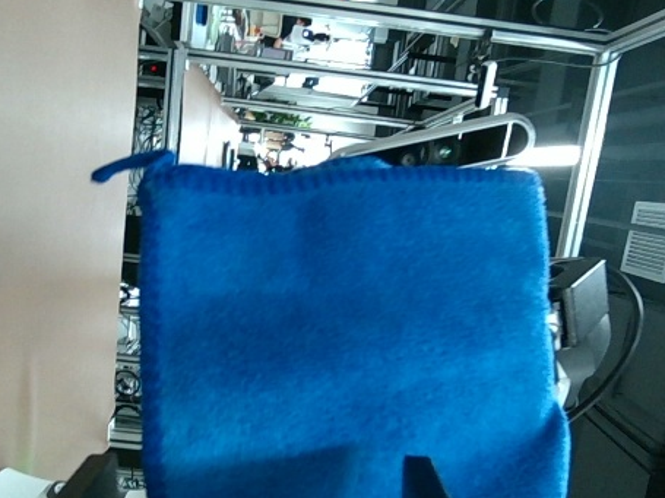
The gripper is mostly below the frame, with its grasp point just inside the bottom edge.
Euclidean distance to the towel seen at x=344, y=313 from fingertips - 5.9 cm
